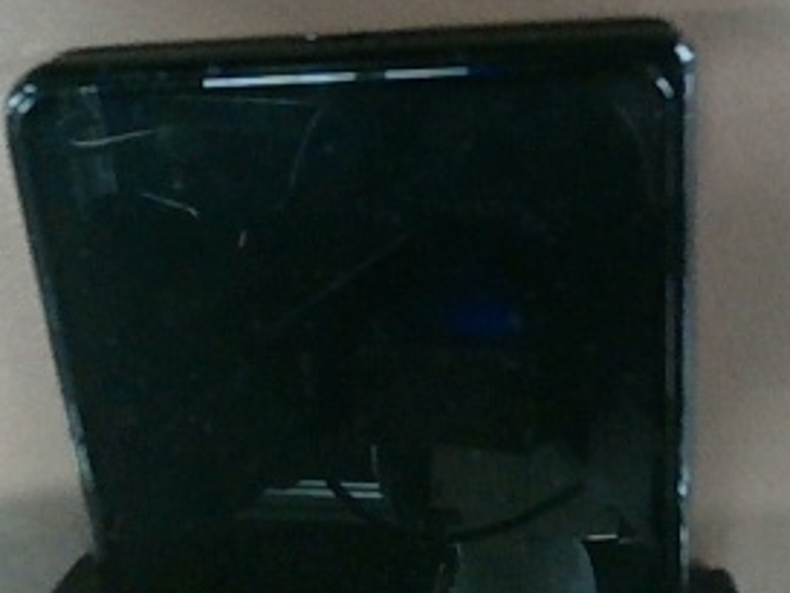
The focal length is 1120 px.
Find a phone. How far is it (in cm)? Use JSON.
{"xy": [360, 276], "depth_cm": 12.0}
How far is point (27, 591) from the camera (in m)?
0.148
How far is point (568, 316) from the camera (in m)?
0.121
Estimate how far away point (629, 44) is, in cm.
11.3
